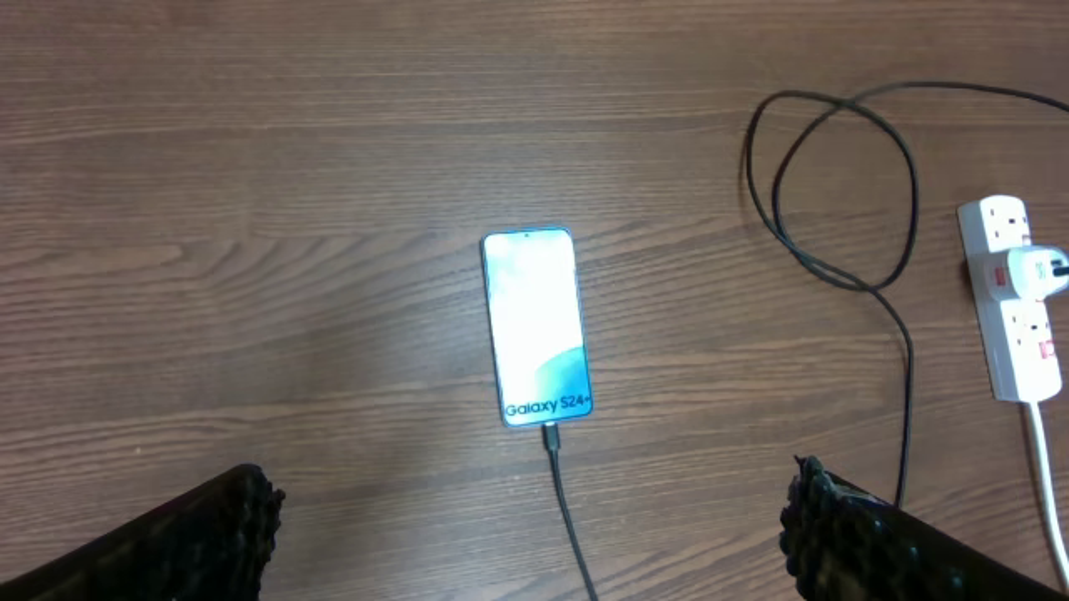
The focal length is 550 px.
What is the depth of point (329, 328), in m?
0.416
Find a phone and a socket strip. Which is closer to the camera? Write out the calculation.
Phone: at (528, 256), depth ≈ 44.7 cm
Socket strip: at (993, 217), depth ≈ 53.8 cm
Compare the depths: 44.7 < 53.8
Closer: phone
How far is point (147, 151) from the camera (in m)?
0.401
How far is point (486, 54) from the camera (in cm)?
46.7
